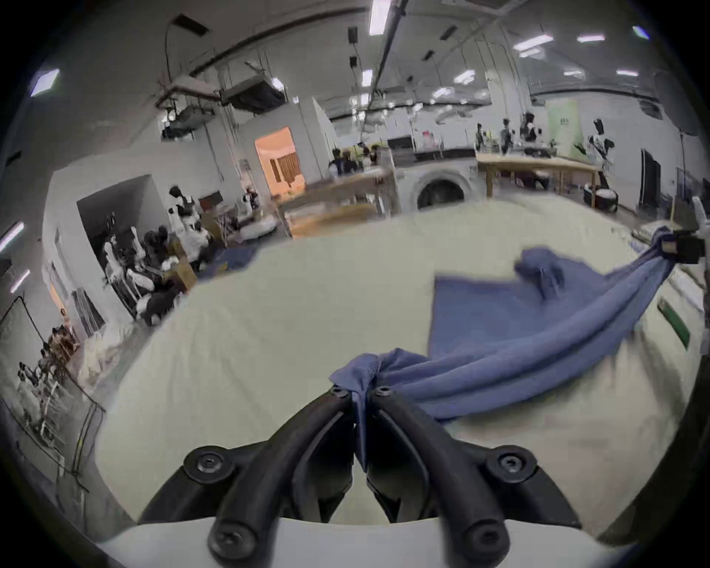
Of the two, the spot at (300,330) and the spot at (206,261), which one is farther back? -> spot at (206,261)
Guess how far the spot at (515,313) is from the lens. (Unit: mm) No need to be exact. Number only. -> 285
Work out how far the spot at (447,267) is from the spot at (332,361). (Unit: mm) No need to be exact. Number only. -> 336
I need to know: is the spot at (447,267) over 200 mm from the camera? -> Yes
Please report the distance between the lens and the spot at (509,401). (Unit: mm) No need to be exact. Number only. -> 179
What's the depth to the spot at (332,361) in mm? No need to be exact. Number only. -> 318
